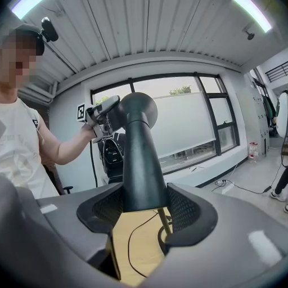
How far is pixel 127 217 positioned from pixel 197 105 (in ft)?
7.61

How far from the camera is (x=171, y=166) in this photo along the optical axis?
179.0 cm

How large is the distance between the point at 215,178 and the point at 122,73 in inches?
115.28

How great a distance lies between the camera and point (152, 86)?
5.595ft

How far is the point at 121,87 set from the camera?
66.17 inches

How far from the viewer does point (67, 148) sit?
0.28 m

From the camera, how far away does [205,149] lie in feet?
5.88

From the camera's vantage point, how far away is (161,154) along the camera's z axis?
1.74 metres

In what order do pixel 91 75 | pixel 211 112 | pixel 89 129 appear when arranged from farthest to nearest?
1. pixel 211 112
2. pixel 91 75
3. pixel 89 129

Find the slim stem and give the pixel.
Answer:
(164, 223)

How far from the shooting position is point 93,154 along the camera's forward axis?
1.43 metres

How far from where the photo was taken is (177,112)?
1.71 meters

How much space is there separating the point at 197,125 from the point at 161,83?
128.0 cm

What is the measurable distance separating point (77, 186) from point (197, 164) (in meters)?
2.63

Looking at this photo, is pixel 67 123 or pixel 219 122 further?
pixel 219 122

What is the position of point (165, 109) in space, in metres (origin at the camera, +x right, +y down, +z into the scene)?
(0.461, -0.738, 1.707)

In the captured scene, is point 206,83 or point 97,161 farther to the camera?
point 206,83

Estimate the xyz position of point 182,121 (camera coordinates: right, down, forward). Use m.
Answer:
(0.836, -0.482, 1.720)
